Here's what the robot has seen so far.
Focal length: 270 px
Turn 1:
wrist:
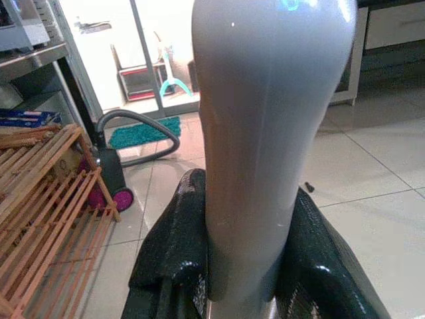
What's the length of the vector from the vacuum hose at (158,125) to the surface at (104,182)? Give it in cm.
33.6 cm

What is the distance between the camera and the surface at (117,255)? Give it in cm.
93.0 cm

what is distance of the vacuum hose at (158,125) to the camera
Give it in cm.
119.4 cm

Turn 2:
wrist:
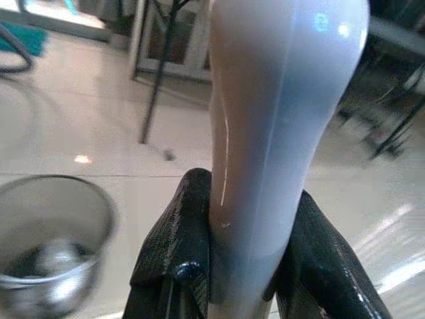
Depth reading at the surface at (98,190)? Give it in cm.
59.1 cm

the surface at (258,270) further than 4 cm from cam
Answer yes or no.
yes

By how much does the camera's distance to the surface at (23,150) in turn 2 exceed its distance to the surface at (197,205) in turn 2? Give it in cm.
79.6 cm

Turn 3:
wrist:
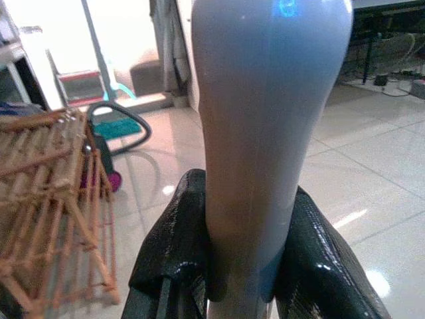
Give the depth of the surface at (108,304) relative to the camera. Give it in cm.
77.5 cm

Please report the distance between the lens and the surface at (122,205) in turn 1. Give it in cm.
109.2 cm

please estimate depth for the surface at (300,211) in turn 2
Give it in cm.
6.6 cm

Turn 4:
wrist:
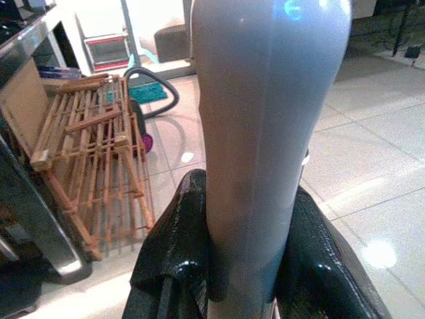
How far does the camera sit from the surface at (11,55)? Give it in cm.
68.4 cm

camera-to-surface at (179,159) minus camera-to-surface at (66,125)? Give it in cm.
53.2 cm

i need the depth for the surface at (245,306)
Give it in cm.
7.1 cm

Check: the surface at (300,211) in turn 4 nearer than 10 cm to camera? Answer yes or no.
yes

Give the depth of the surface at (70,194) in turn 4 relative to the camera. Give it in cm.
74.8 cm

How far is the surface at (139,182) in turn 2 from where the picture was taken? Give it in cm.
91.4 cm

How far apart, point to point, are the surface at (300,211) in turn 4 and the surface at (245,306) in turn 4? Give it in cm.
2.9 cm

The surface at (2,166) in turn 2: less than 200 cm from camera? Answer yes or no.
yes

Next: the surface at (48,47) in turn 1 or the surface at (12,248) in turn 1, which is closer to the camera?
the surface at (12,248) in turn 1

